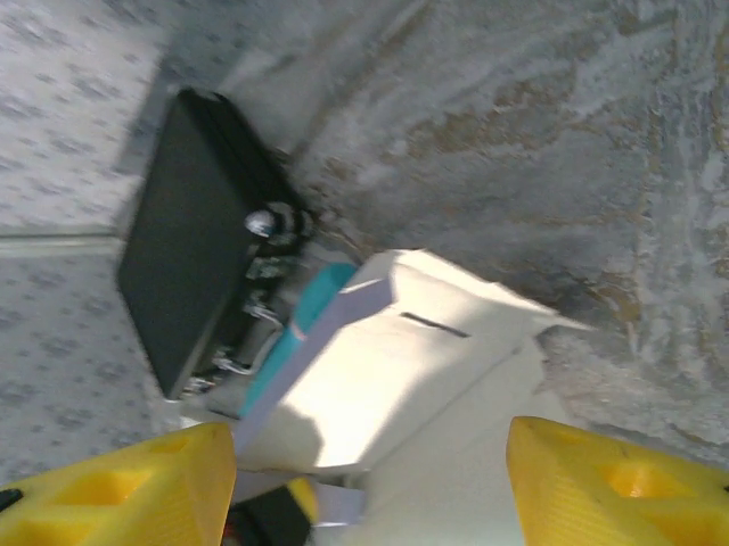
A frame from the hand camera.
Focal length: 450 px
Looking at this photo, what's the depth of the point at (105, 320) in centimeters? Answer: approximately 76.4 centimetres
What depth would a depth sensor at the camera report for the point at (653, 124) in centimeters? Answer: approximately 22.7 centimetres
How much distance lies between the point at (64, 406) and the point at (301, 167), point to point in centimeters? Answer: approximately 57.2 centimetres
